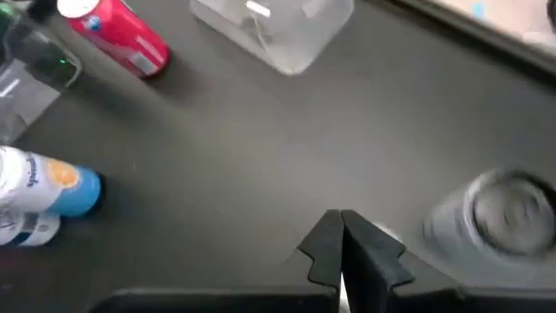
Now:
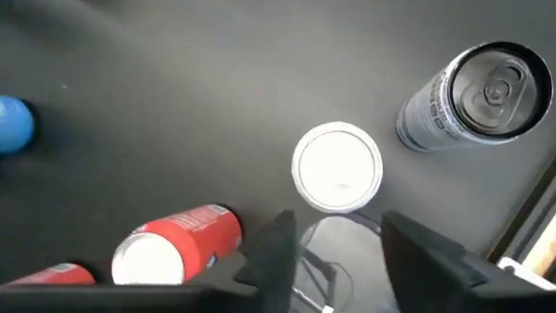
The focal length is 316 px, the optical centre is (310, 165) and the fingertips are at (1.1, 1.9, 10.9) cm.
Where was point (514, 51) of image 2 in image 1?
[531, 181]
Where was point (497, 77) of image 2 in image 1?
[516, 202]
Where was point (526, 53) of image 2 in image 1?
[541, 185]
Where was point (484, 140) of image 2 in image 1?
[502, 255]
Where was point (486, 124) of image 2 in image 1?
[506, 241]
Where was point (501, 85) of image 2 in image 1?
[519, 209]
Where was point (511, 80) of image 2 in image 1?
[529, 206]
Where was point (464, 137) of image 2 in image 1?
[483, 250]
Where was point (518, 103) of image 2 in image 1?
[536, 226]
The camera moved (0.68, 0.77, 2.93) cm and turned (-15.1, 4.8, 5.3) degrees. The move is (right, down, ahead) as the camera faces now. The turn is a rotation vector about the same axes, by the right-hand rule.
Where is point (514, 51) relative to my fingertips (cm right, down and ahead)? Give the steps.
Match in image 1: (531, 181)
Lens distortion: small
Without the rotation = (531, 181) rotated by (15.1, -4.8, -5.3) degrees = (496, 79)
Disparity in y = 79 - 51 = 28 px
Pixels from centre = 79 - 165 = -86 px
Depth = (focal length * move down - pixels from centre * move ahead) / disparity = (316 * 0.77 - (-86) * 2.93) / 28 = (243.32 - (-251.98)) / 28 = 495.3 / 28 = 17.7 cm
Right of the camera ~ 11.6 cm
Down from the camera ~ -6.5 cm
From the fingertips = (right, down, depth) - fingertips = (11.6, -6.5, 17.7) - (1.1, 1.9, 10.9) = (10.5, -8.4, 6.8) cm
Between the fingers? no
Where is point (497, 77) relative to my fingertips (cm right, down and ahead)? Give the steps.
Match in image 1: (516, 202)
Lens distortion: small
Without the rotation = (516, 202) rotated by (15.1, -4.8, -5.3) degrees = (481, 101)
Disparity in y = 101 - 77 = 24 px
Pixels from centre = 101 - 165 = -64 px
Depth = (focal length * move down - pixels from centre * move ahead) / disparity = (316 * 0.77 - (-64) * 2.93) / 24 = (243.32 - (-187.52)) / 24 = 430.84 / 24 = 18.0 cm
Right of the camera = (x - centre x) * depth / focal length = (497 - 310) * 18.0 / 316 = 10.7 cm
Down from the camera = (y - centre y) * depth / focal length = (77 - 165) * 18.0 / 316 = -5.0 cm
From the fingertips = (right, down, depth) - fingertips = (10.7, -5.0, 18.0) - (1.1, 1.9, 10.9) = (9.6, -6.9, 7.1) cm
Between the fingers? no
